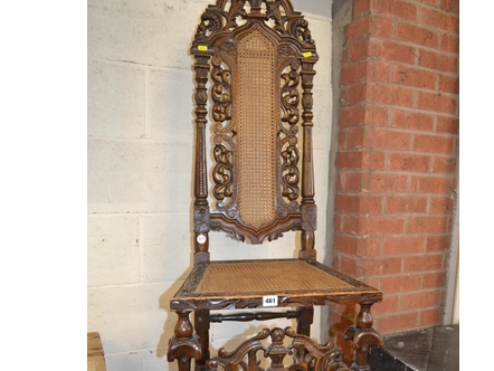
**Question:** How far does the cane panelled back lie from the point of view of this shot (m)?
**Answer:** 1.60 meters

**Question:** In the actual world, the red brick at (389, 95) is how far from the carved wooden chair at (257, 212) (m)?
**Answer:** 0.60 meters

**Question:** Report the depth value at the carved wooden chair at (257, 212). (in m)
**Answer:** 1.62 meters

